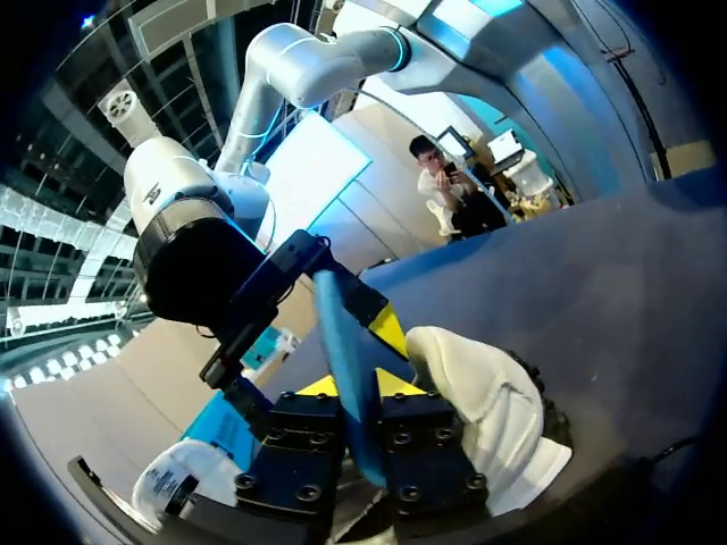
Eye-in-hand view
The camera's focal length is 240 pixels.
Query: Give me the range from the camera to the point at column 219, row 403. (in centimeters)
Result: The camera is 48.1 centimetres from the point at column 219, row 403.
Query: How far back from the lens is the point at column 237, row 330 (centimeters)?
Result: About 14.7 centimetres.
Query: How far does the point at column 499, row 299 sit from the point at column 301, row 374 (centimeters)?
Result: Straight line: 53.4 centimetres.
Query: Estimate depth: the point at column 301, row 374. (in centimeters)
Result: 60.1 centimetres.
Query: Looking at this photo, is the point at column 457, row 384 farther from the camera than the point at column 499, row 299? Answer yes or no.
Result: No.
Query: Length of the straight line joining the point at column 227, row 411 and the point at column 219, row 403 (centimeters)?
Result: Looks like 3.0 centimetres.
